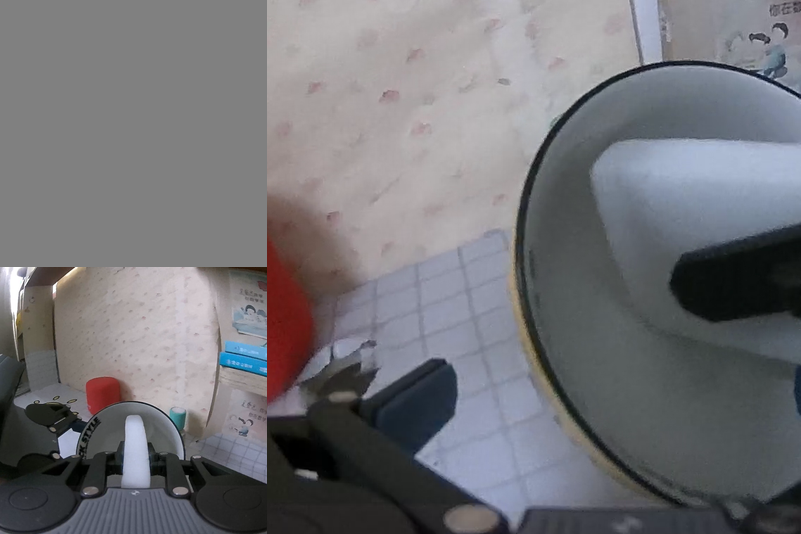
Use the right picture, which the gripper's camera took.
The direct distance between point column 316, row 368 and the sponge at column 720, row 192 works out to 19.8 centimetres.
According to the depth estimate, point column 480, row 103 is 23.3 centimetres from the camera.
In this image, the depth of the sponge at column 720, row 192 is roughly 10.4 centimetres.
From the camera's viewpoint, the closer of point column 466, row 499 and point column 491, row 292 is point column 466, row 499.
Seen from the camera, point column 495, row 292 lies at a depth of 23.5 centimetres.
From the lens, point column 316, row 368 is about 22.7 centimetres away.
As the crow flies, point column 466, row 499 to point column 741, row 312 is 7.1 centimetres.
